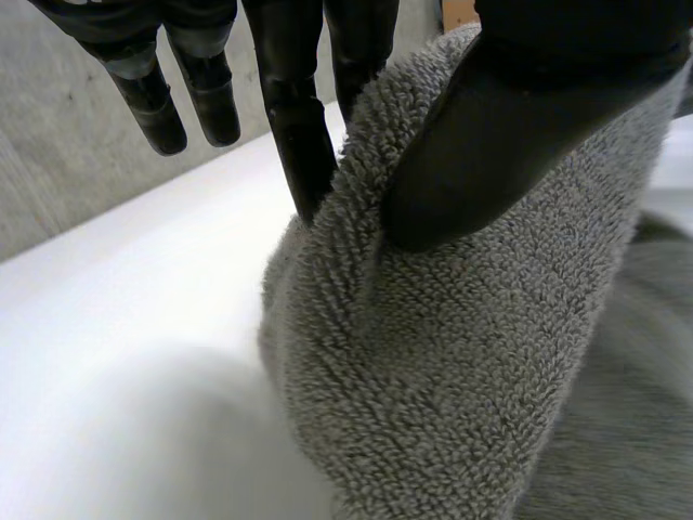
Input: what is distance of point x=416, y=38 to the camera
I need it in inches.
Output: 47.4 inches.
Input: Which is farther out, point x=5, y=127 or point x=151, y=270?
Output: Point x=5, y=127.
Input: Given 32 inches, is point x=99, y=246 nearer the camera than that?
Output: Yes.
Input: Give me the depth of point x=454, y=17. I need it in inches.
Output: 49.2 inches.
